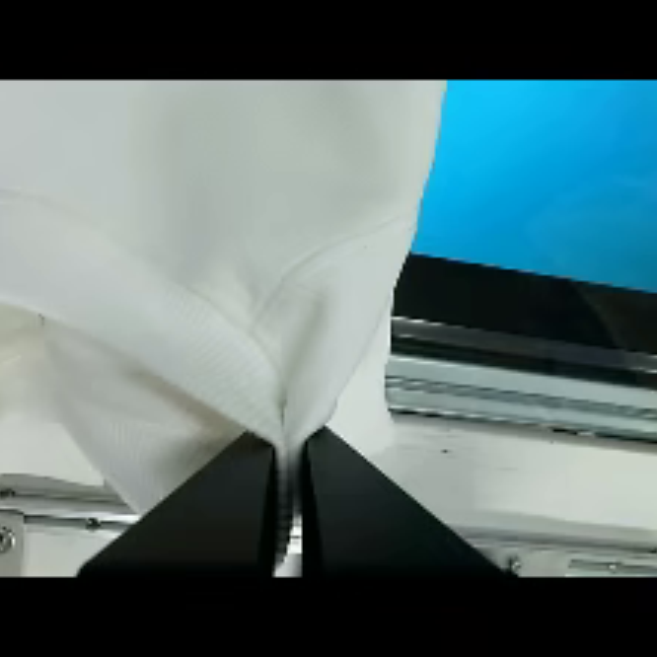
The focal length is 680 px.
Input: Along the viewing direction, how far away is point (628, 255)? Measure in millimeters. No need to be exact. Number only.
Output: 436
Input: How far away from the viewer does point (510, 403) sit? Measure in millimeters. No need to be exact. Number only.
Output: 465
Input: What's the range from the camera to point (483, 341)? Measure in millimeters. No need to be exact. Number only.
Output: 445
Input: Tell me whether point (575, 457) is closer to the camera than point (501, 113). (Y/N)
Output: N.
